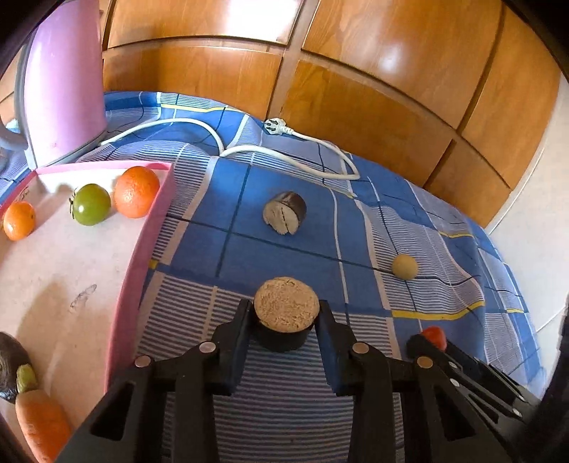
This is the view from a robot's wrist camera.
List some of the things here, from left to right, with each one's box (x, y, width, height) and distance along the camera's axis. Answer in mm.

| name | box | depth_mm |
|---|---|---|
| blue plaid tablecloth | [80, 92, 464, 370] | 205 |
| white power cord | [100, 118, 260, 62] | 334 |
| orange round fruit | [113, 166, 47, 52] | 120 |
| dark cut cylindrical piece | [254, 277, 65, 75] | 105 |
| dark purple eggplant | [262, 191, 45, 44] | 170 |
| small beige ball | [392, 254, 27, 26] | 184 |

